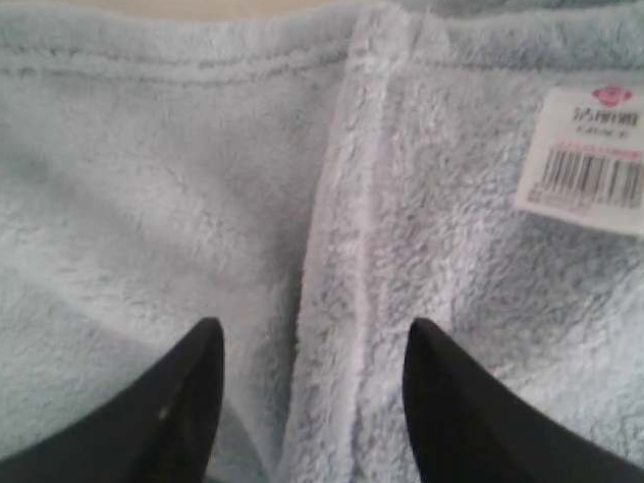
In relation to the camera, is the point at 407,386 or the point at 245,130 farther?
the point at 245,130

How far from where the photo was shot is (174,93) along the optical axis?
7.16 inches

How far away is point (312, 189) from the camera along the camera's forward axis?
175mm

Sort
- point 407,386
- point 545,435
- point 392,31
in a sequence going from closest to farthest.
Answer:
point 545,435, point 407,386, point 392,31

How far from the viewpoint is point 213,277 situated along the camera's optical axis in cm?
17.0

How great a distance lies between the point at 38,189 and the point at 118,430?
0.14 meters

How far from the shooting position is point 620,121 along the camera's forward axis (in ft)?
0.42

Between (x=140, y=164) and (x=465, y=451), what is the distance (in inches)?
5.60

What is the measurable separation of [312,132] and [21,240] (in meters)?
0.11

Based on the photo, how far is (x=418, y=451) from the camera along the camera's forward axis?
0.11 m

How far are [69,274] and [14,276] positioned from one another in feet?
0.06

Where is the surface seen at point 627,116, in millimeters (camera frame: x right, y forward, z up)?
(78, 129, 32)

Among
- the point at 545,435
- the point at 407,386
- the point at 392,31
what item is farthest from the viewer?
the point at 392,31

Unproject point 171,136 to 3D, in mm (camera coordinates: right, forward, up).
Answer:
(-54, 179, 38)

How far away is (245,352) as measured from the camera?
0.16 metres

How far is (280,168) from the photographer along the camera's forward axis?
0.578ft

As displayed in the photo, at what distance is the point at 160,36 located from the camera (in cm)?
18.5

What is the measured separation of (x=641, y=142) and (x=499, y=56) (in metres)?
0.05

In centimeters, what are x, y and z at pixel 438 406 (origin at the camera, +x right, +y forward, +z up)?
(2.2, 9.7, -3.1)

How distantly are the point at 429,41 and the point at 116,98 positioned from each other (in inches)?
4.42

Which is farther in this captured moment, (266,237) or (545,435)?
(266,237)

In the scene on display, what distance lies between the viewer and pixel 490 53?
5.89 inches
